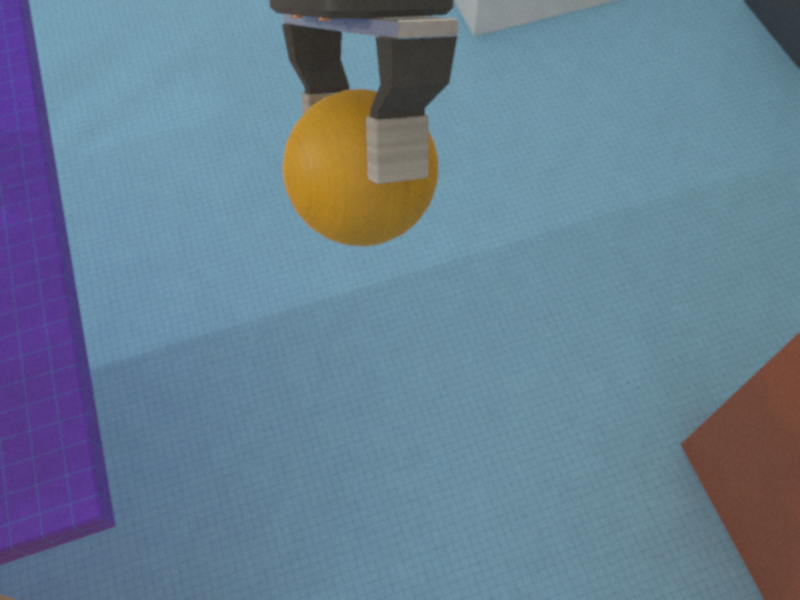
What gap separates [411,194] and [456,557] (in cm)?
88.2

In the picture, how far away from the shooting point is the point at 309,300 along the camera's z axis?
1292 mm

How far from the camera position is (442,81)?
0.28m

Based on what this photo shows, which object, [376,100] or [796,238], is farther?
[796,238]

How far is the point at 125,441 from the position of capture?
3.848ft

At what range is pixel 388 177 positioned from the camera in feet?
0.97

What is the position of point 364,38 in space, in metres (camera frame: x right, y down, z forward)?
(-0.075, -0.551, 1.591)

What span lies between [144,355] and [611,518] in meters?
0.78

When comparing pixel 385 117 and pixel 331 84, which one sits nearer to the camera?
pixel 385 117

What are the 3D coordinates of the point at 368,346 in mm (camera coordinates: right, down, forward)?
(-52, 77, 1251)

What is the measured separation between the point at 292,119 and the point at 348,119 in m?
1.22

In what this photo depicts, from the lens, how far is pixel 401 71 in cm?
26.6

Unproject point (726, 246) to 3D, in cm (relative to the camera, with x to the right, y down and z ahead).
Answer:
(58.1, -9.5, 134.5)

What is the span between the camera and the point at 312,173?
31.1 cm

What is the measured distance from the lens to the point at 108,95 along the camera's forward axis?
1.51 meters

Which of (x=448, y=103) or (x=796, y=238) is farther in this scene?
(x=448, y=103)

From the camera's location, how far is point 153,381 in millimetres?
1220

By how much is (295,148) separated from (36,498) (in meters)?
0.35

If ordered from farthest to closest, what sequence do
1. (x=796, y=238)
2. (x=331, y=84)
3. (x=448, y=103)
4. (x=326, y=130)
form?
(x=448, y=103) → (x=796, y=238) → (x=331, y=84) → (x=326, y=130)

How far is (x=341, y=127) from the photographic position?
30.7 centimetres

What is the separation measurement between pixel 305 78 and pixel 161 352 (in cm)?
97.4

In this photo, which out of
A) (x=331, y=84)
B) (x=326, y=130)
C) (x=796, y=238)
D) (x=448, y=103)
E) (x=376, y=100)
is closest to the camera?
(x=376, y=100)

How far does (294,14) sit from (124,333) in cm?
105.3
